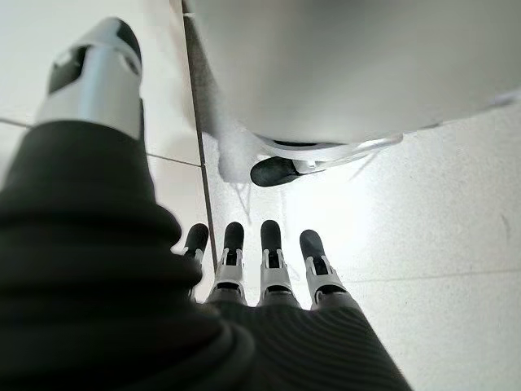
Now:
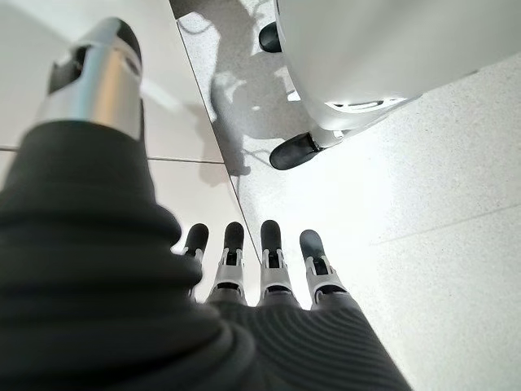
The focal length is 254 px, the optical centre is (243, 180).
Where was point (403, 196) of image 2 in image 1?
[376, 239]
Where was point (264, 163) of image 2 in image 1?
[245, 177]
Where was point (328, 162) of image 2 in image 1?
[307, 188]
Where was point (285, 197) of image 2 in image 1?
[258, 215]
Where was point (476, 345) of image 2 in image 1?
out of view
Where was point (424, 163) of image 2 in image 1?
[403, 209]
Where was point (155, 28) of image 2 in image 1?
[156, 18]
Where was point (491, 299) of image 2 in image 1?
[446, 365]
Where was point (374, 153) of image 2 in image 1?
[355, 189]
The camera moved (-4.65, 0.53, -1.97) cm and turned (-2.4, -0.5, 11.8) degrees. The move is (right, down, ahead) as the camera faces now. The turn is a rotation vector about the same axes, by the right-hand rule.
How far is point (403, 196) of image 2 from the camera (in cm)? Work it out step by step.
Same point in image 1: (376, 239)
Lens distortion: too large to triangulate
Estimated depth ≈ 57.6 cm
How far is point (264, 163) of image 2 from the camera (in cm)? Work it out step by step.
Same point in image 1: (245, 177)
Lens distortion: small
With the camera's turn undone = (245, 177) rotated by (2.4, 0.5, -11.8) degrees = (245, 166)
Parallax in x = 245 − 264 = -19 px
Pixels from centre = 245 − 243 = 2 px
Depth = (focal length × move right − pixels from centre × move ahead) / parallax = (254 × (-4.65) − 2 × (-1.97)) / (-19) = (-1181.1 − (-3.94)) / (-19) = -1177.16 / (-19) = 62.0 cm
